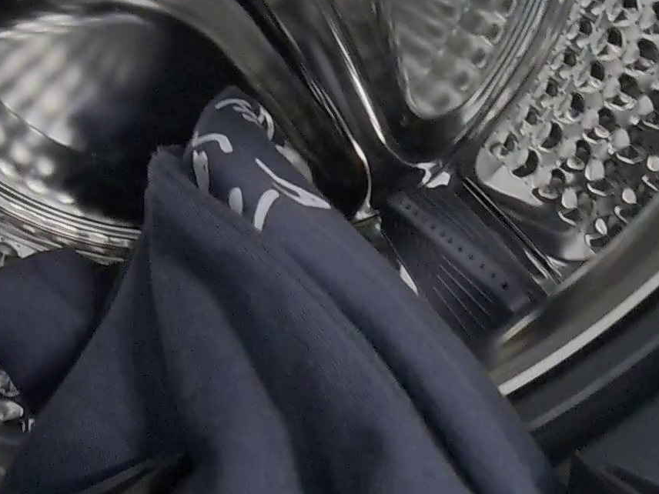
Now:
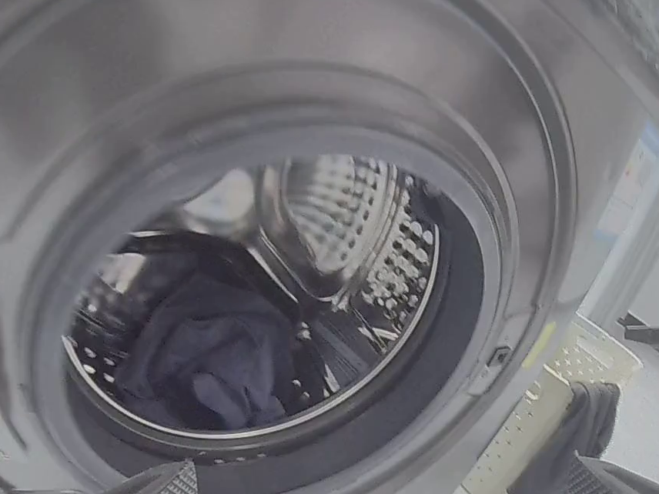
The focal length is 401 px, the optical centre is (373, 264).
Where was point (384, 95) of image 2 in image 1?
out of view
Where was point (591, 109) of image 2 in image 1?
out of view
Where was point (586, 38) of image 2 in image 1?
out of view
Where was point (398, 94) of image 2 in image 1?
out of view
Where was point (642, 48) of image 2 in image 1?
out of view
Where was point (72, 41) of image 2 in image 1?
out of view
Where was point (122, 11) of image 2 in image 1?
out of view
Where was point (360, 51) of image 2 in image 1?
out of view
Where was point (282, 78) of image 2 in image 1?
out of view
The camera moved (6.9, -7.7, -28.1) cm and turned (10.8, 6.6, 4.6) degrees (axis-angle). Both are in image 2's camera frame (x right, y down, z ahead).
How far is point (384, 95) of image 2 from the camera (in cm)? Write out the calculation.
In image 1: out of view, so can't triangulate
Depth ≈ 17.9 cm
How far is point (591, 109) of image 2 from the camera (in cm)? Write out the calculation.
In image 1: out of view, so can't triangulate
Depth ≈ 24.1 cm
